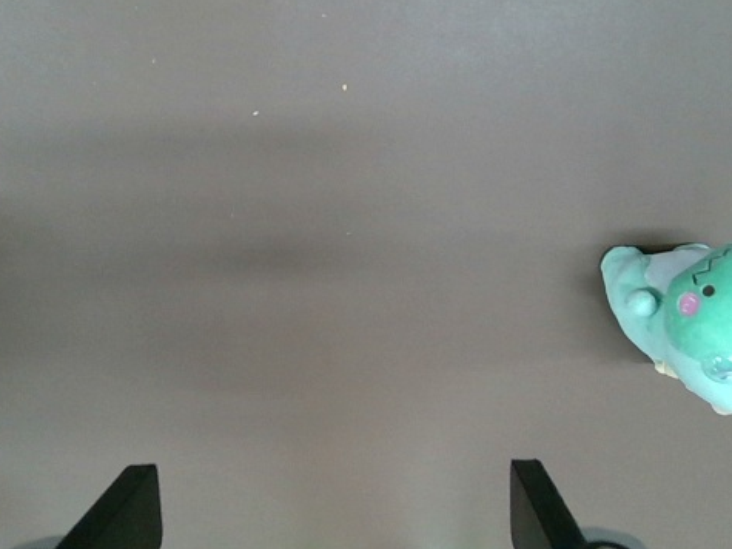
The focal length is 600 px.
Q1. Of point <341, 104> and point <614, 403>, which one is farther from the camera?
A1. point <614, 403>

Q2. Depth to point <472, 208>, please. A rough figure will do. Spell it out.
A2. five hundred fifty-three millimetres

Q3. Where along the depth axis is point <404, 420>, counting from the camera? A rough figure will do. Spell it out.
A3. six hundred thirty-one millimetres

